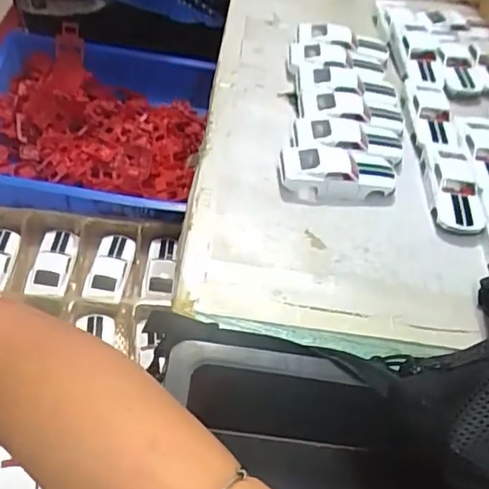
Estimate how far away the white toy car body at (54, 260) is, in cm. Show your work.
Opposite edges: (63, 230), (41, 297)
Physical span ≈ 10.1 cm
Apparent span = √((63 − 41)² + (297 − 230)²) = 71 px
Focal length ≈ 550 px
Depth = focal length × physical span ÷ apparent span = 550 × 10.1 ÷ 71 = 78.2 cm
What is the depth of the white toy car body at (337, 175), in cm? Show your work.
Opposite edges: (277, 172), (395, 172)
Physical span ≈ 12.8 cm
Apparent span = 395 − 277 = 118 px
Depth = focal length × physical span ÷ apparent span = 550 × 12.8 ÷ 118 = 59.7 cm
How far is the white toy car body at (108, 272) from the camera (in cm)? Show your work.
Opposite edges: (121, 235), (99, 301)
Physical span ≈ 10.0 cm
Apparent span = √((121 − 99)² + (301 − 235)²) = 70 px
Depth = focal length × physical span ÷ apparent span = 550 × 10.0 ÷ 70 = 78.6 cm
